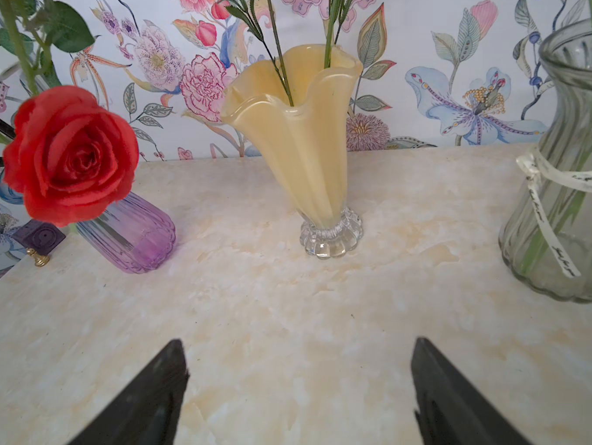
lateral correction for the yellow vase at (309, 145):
right: 0.01 meters
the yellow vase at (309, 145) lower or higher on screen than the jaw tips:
higher
